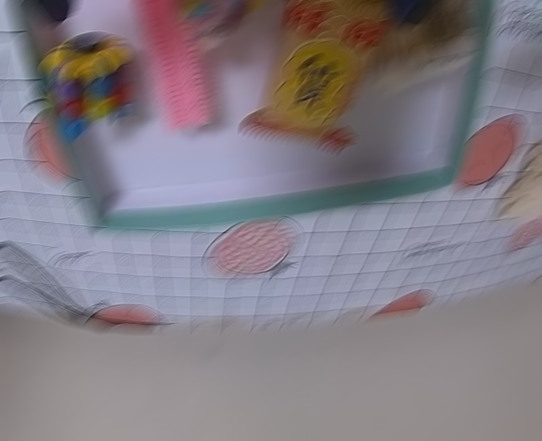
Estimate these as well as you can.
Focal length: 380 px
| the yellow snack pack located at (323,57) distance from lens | 146 millimeters |
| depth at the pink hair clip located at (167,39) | 142 millimeters |
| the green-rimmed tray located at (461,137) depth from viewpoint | 208 millimeters |
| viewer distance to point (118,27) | 154 millimeters |
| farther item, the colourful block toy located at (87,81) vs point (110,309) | point (110,309) |
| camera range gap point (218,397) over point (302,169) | 126 millimeters |
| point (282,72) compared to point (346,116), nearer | point (282,72) |
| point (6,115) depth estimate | 177 millimeters |
